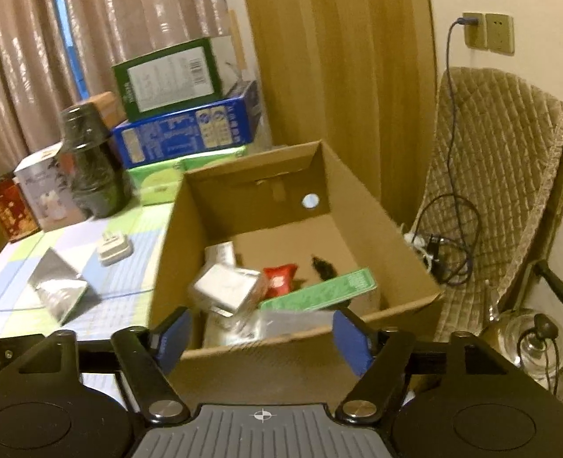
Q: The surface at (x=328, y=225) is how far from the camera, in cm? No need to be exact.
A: Looks like 51 centimetres.
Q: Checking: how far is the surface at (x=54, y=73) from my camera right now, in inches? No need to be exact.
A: It's about 48 inches away.
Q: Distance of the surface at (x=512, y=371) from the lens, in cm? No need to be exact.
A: It's 6 centimetres away.
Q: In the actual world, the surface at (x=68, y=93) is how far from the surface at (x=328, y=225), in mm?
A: Close to 1529 millimetres.
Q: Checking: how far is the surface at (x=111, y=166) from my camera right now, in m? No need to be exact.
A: The surface at (x=111, y=166) sits about 0.63 metres away.
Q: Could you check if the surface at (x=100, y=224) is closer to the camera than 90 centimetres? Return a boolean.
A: true
